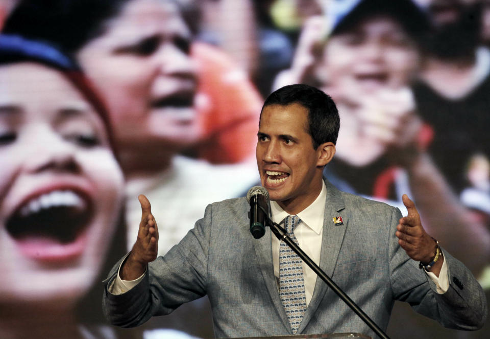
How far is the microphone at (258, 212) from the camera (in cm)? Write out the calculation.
Edges: (255, 186), (261, 238)
Real size across the view ≈ 9.7 cm
Apparent size = √((261 - 255)² + (238 - 186)²) = 52 px
Focal length ≈ 3960 px
Depth = focal length × real size / apparent size = 3960 × 9.7 / 52 = 738.7 cm
